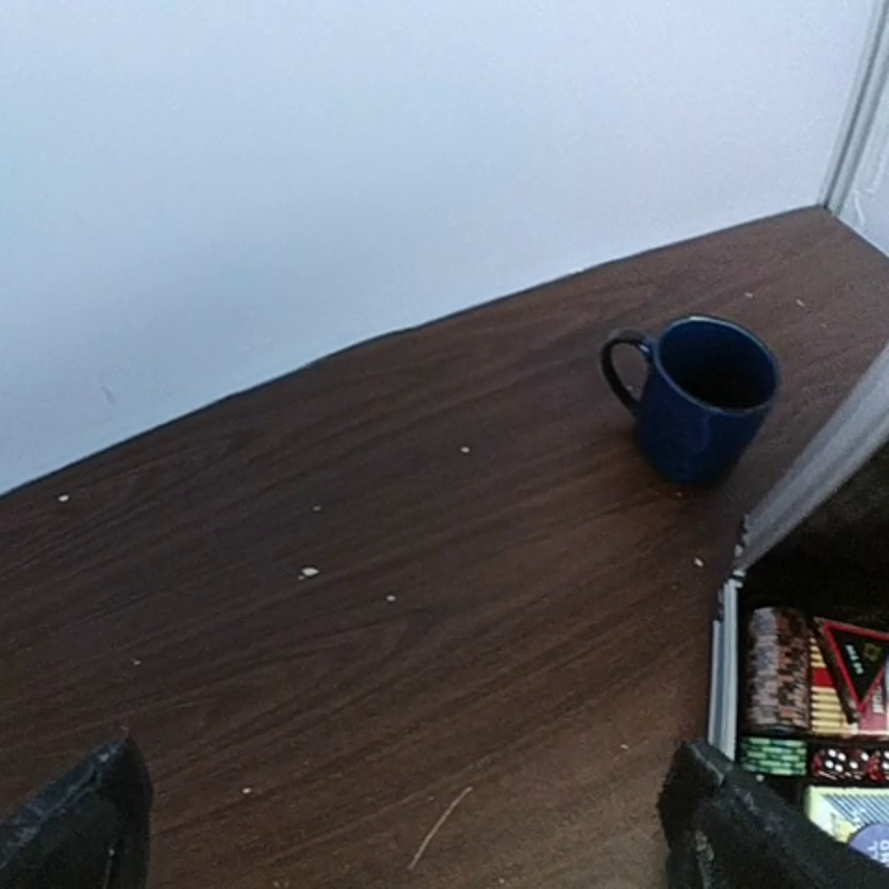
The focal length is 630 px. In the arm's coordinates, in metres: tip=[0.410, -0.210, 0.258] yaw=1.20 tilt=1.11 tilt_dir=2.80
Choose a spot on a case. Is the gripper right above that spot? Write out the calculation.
Case: at (863, 534)
Where the gripper would land: (436, 859)
Error right in the picture ≈ 0.242 m
Error up in the picture ≈ 0.128 m
Picture right, in the arm's axes = (cos(yaw), sin(yaw)) = (cos(1.20), sin(1.20)) = (0.362, 0.932)
Picture up, in the arm's axes = (-sin(yaw), cos(yaw)) = (-0.932, 0.362)
Move = error right · picture right + error up · picture up = 0.242 · (0.362, 0.932) + 0.128 · (-0.932, 0.362) = (-0.032, 0.272) m
Target = tip + move = (0.410, -0.210) + (-0.032, 0.272) = (0.378, 0.062) m
Distance to move = √((-0.032)² + 0.272²) = 0.274 m
Lined up (within 0.02 m)? 0.274 ≥ 0.02, so no
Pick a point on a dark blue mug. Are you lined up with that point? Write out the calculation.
Dark blue mug: at (711, 385)
Where the gripper would land: (436, 859)
Error right in the picture ≈ 0.207 m
Error up in the picture ≈ 0.284 m
Picture right, in the arm's axes = (cos(yaw), sin(yaw)) = (cos(1.20), sin(1.20)) = (0.362, 0.932)
Picture up, in the arm's axes = (-sin(yaw), cos(yaw)) = (-0.932, 0.362)
Move = error right · picture right + error up · picture up = 0.207 · (0.362, 0.932) + 0.284 · (-0.932, 0.362) = (-0.190, 0.296) m
Target = tip + move = (0.410, -0.210) + (-0.190, 0.296) = (0.220, 0.086) m
Distance to move = √((-0.190)² + 0.296²) = 0.352 m
Lined up (within 0.02 m)? 0.352 ≥ 0.02, so no
